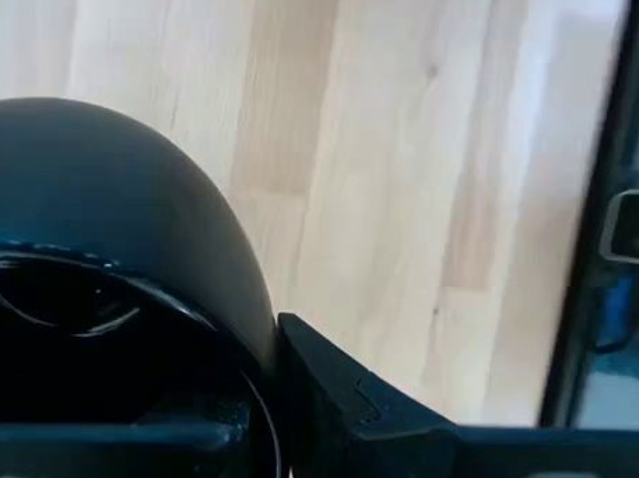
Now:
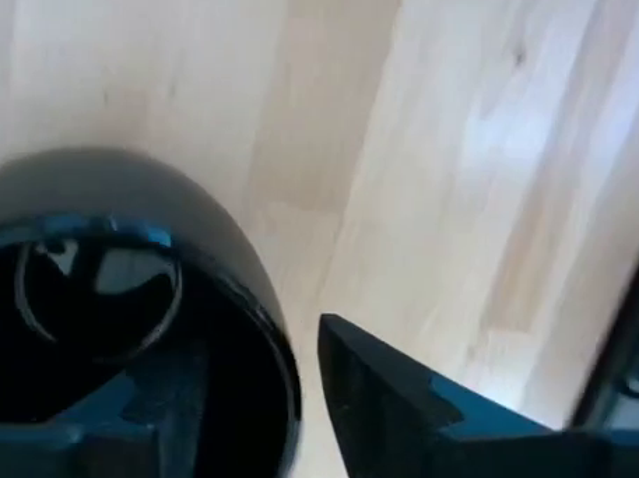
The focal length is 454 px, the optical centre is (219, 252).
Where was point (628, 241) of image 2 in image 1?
[561, 212]
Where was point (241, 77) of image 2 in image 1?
[222, 101]
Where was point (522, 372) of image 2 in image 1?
[487, 329]
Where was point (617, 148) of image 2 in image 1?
[531, 137]
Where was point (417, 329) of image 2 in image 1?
[383, 288]
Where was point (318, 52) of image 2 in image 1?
[276, 80]
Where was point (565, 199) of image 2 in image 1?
[495, 179]
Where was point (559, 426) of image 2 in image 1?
[536, 384]
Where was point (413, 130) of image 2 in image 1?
[355, 131]
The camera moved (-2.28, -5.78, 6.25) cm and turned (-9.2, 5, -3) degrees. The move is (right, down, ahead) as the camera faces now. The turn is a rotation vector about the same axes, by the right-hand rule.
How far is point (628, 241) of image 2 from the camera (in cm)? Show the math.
Same point in image 1: (561, 212)
Lens distortion: small
Corrected for the turn = (561, 212) rotated by (9.2, -5, 3) degrees = (513, 158)
Shift in x = 513 - 628 = -115 px
Pixels from centre = 513 - 219 = 294 px
Depth = (focal length * move right - pixels from centre * move ahead) / shift = (454 * (-2.28) - 294 * 6.25) / (-115) = (-1035.12 - 1837.5) / (-115) = -2872.62 / (-115) = 25.0 cm
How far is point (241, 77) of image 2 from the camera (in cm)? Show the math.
Same point in image 1: (222, 101)
Lens distortion: small
Corrected for the turn = (222, 101) rotated by (9.2, -5, 3) degrees = (192, 13)
Shift in y = 13 - 77 = -64 px
Pixels from centre = 13 - 252 = -239 px
Depth = (focal length * move down - pixels from centre * move ahead) / shift = (454 * (-5.78) - (-239) * 6.25) / (-64) = (-2624.12 - (-1493.75)) / (-64) = -1130.37 / (-64) = 17.7 cm
